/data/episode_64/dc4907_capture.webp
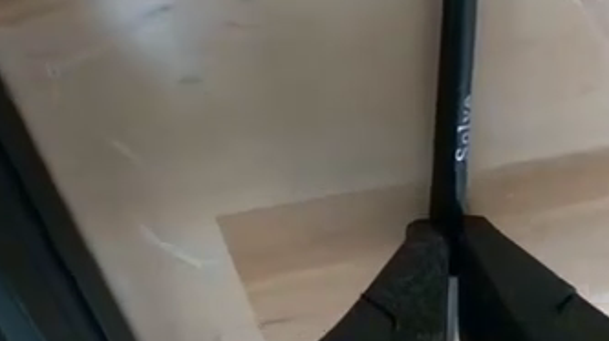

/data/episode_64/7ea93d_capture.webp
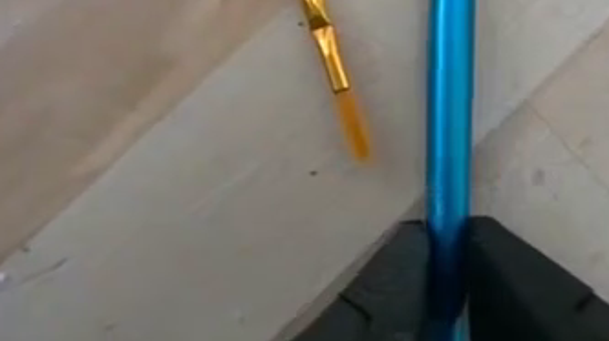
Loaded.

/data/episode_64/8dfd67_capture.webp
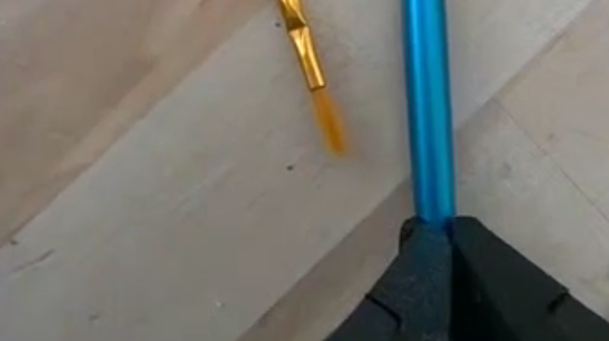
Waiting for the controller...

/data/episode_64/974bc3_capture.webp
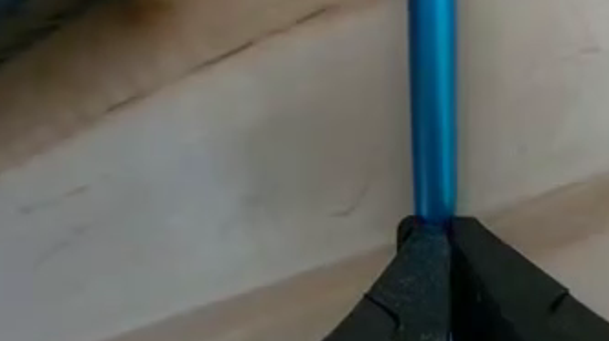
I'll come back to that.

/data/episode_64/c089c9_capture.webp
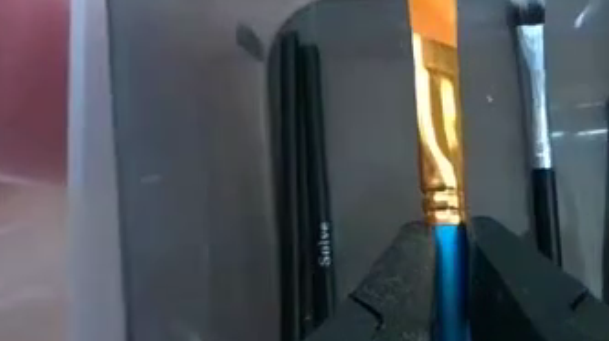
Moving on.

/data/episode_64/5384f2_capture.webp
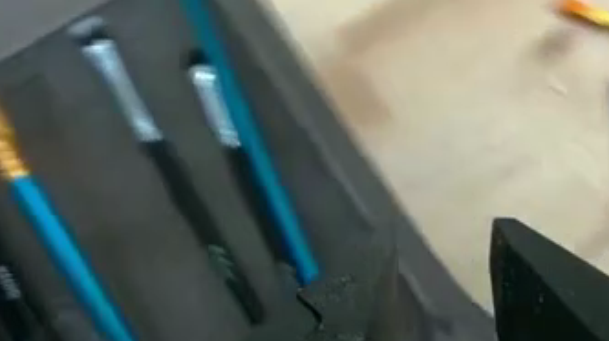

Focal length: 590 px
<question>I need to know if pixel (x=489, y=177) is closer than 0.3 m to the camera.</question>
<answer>yep</answer>
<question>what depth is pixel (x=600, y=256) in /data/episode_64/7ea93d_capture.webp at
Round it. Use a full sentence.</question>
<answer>The depth of pixel (x=600, y=256) in /data/episode_64/7ea93d_capture.webp is 0.10 m.</answer>
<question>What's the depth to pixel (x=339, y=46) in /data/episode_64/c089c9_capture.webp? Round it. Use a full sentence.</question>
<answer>Pixel (x=339, y=46) in /data/episode_64/c089c9_capture.webp has a depth from the camera of 0.17 m.</answer>
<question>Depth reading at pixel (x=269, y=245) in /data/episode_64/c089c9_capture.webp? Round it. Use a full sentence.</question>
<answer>Seen from the camera, pixel (x=269, y=245) in /data/episode_64/c089c9_capture.webp lies at a depth of 0.17 m.</answer>
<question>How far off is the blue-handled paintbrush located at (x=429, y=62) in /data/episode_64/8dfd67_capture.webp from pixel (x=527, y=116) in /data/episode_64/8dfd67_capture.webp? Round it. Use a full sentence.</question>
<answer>The real-world distance between pixel (x=527, y=116) in /data/episode_64/8dfd67_capture.webp and the blue-handled paintbrush located at (x=429, y=62) in /data/episode_64/8dfd67_capture.webp is approximately 0.02 m.</answer>
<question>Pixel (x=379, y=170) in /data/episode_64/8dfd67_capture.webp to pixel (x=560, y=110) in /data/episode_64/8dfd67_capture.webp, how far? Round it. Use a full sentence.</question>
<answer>Between pixel (x=379, y=170) in /data/episode_64/8dfd67_capture.webp and pixel (x=560, y=110) in /data/episode_64/8dfd67_capture.webp, the distance is 0.04 m.</answer>
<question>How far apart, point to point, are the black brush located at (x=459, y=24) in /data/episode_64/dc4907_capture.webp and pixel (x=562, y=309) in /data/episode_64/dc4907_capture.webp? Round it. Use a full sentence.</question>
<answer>In the real scene, the black brush located at (x=459, y=24) in /data/episode_64/dc4907_capture.webp and pixel (x=562, y=309) in /data/episode_64/dc4907_capture.webp are separated by 0.05 m, point to point.</answer>
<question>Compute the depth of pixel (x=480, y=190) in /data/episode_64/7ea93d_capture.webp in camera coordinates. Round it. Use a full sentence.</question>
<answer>From the lens, pixel (x=480, y=190) in /data/episode_64/7ea93d_capture.webp is about 0.10 m away.</answer>
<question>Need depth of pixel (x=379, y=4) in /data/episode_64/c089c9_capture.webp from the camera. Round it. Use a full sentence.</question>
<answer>The estimated depth of pixel (x=379, y=4) in /data/episode_64/c089c9_capture.webp from the camera is 0.17 m.</answer>
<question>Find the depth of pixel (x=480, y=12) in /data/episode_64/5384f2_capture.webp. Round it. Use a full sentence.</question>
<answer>From the lens, pixel (x=480, y=12) in /data/episode_64/5384f2_capture.webp is about 0.21 m away.</answer>
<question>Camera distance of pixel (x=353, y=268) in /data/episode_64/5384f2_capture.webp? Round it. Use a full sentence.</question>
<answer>Measured from the camera, pixel (x=353, y=268) in /data/episode_64/5384f2_capture.webp is 0.08 m away.</answer>
